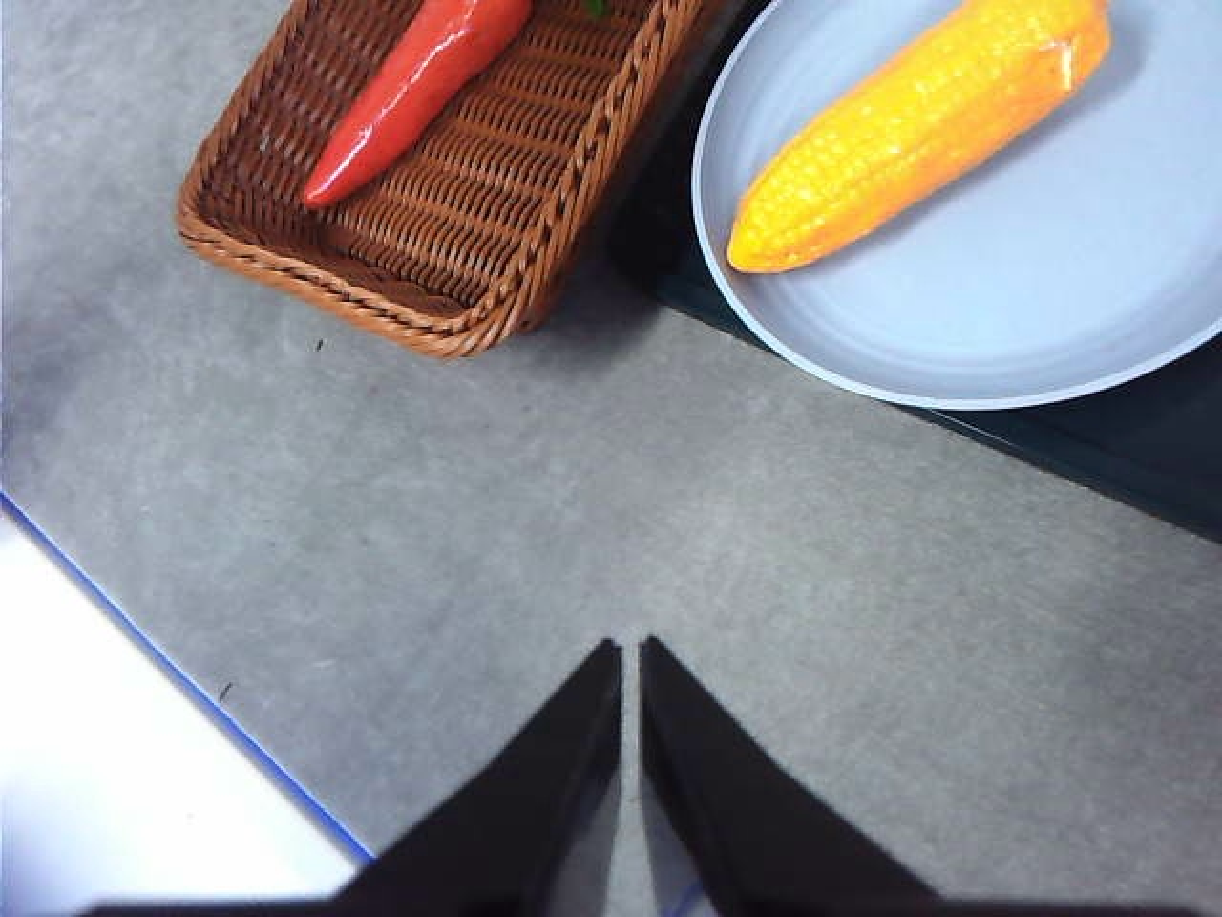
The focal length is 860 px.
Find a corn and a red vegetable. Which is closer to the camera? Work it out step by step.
Corn: at (999, 62), depth ≈ 26.4 cm
Red vegetable: at (451, 39), depth ≈ 36.5 cm
Comparison: 26.4 < 36.5
Closer: corn
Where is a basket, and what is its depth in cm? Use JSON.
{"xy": [447, 256], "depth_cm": 37.0}
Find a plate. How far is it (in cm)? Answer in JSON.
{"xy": [1054, 276], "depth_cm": 28.1}
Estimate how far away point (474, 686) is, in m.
0.320
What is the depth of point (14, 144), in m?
0.557
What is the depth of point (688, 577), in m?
0.303
